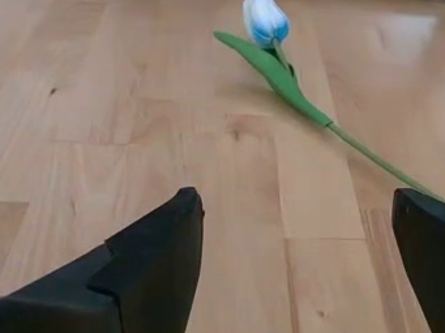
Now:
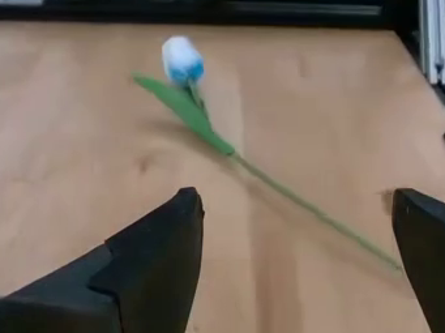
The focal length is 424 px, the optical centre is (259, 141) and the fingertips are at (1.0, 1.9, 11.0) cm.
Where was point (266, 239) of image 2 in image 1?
[376, 217]
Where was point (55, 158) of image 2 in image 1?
[141, 119]
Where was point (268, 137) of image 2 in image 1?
[359, 109]
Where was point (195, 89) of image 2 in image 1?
[280, 52]
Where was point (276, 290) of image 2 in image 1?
[395, 273]
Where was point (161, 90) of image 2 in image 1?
[248, 52]
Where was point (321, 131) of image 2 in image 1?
[413, 105]
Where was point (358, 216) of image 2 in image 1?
out of view
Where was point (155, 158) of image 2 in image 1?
[247, 125]
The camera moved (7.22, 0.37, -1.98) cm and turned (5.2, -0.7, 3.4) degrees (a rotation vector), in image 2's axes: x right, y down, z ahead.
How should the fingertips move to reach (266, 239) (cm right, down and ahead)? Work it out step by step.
Match in image 1: (376, 217)
Lens distortion: small
Without the rotation = (376, 217) rotated by (-5.2, 0.7, -3.4) degrees = (390, 250)
Disparity in x = 390 - 266 = 124 px
Pixels from centre = 390 - 259 = 131 px
Depth = (focal length * move right - pixels from centre * move ahead) / disparity = (424 * 7.22 - 131 * (-1.98)) / 124 = (3061.28 - (-259.38)) / 124 = 3320.66 / 124 = 26.8 cm
Right of the camera = (x - centre x) * depth / focal length = (266 - 259) * 26.8 / 424 = 0.4 cm
Down from the camera = (y - centre y) * depth / focal length = (239 - 141) * 26.8 / 424 = 6.2 cm
From the fingertips = (right, down, depth) - fingertips = (0.4, 6.2, 26.8) - (1.0, 1.9, 11.0) = (-0.6, 4.3, 15.8) cm
Would closing now pinch that exact spot? no
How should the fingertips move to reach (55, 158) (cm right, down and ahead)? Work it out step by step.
Match in image 1: (141, 119)
Lens distortion: small
Without the rotation = (141, 119) rotated by (-5.2, 0.7, -3.4) degrees = (147, 164)
Disparity in x = 147 - 55 = 92 px
Pixels from centre = 147 - 259 = -112 px
Depth = (focal length * move right - pixels from centre * move ahead) / disparity = (424 * 7.22 - (-112) * (-1.98)) / 92 = (3061.28 - 221.76) / 92 = 2839.52 / 92 = 30.9 cm
Right of the camera = (x - centre x) * depth / focal length = (55 - 259) * 30.9 / 424 = -14.9 cm
Down from the camera = (y - centre y) * depth / focal length = (158 - 141) * 30.9 / 424 = 1.2 cm
From the fingertips = (right, down, depth) - fingertips = (-14.9, 1.2, 30.9) - (1.0, 1.9, 11.0) = (-15.9, -0.7, 19.9) cm
Would closing now pinch that exact spot? no
